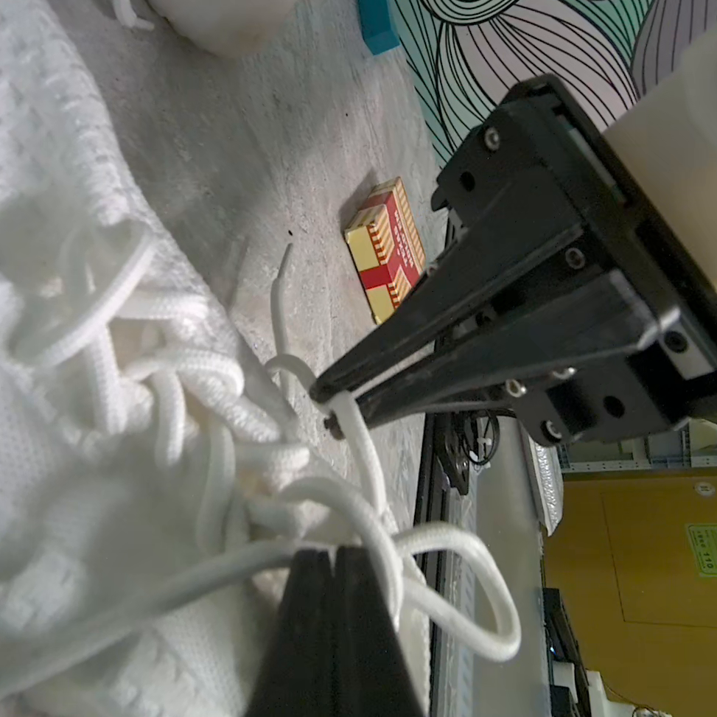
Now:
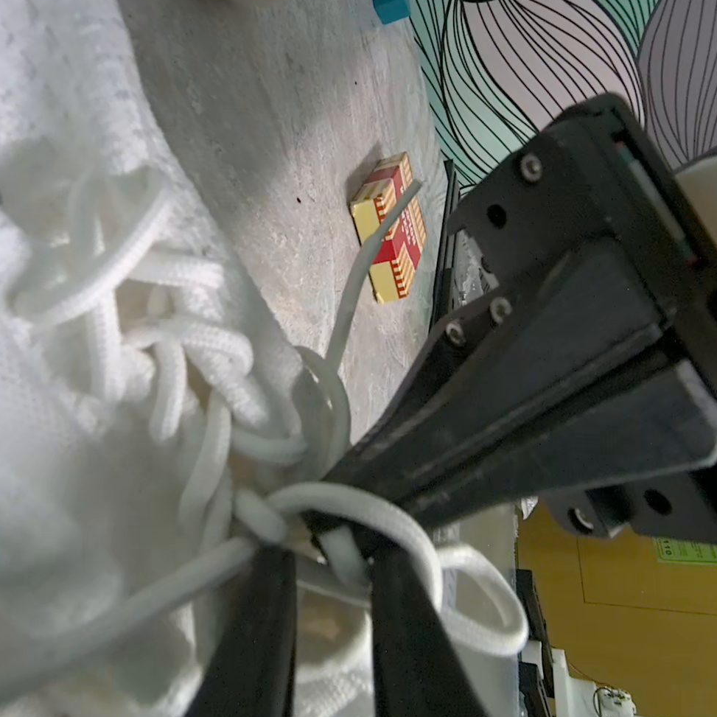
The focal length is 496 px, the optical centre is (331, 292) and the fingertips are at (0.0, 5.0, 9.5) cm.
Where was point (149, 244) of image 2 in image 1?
[136, 283]
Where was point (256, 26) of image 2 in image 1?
[242, 73]
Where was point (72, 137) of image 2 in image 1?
[59, 200]
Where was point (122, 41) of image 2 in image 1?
[100, 113]
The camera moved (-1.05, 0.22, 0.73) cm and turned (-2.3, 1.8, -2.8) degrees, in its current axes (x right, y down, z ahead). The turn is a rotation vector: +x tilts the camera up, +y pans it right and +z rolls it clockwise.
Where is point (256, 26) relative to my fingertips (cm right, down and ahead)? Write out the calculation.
Match in image 1: (242, 73)
Lens distortion: small
Corrected for the turn = (242, 73) rotated by (2.3, -1.8, 2.8) degrees = (236, 43)
Shift in x = 236 - 256 = -20 px
Pixels from centre = 236 - 331 = -95 px
Depth = (focal length * move right - pixels from centre * move ahead) / shift = (496 * (-1.05) - (-95) * 0.73) / (-20) = (-520.8 - (-69.35)) / (-20) = -451.45 / (-20) = 22.6 cm
Right of the camera ≈ -3.4 cm
Down from the camera ≈ -11.4 cm
Offset = (right, down, depth) - fingertips = (-3.4, -11.4, 22.6) - (0.0, 5.0, 9.5) = (-3.4, -16.4, 13.1) cm
If I closed now, would that point be between the fingertips? no
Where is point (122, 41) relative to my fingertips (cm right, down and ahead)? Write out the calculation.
Match in image 1: (100, 113)
Lens distortion: small
Corrected for the turn = (100, 113) rotated by (2.3, -1.8, 2.8) degrees = (87, 75)
Shift in x = 87 - 122 = -35 px
Pixels from centre = 87 - 331 = -244 px
Depth = (focal length * move right - pixels from centre * move ahead) / shift = (496 * (-1.05) - (-244) * 0.73) / (-35) = (-520.8 - (-178.12)) / (-35) = -342.68 / (-35) = 9.8 cm
Right of the camera ≈ -4.1 cm
Down from the camera ≈ -4.6 cm
Offset = (right, down, depth) - fingertips = (-4.1, -4.6, 9.8) - (0.0, 5.0, 9.5) = (-4.1, -9.6, 0.3) cm
If I closed now, would that point be between the fingertips? no
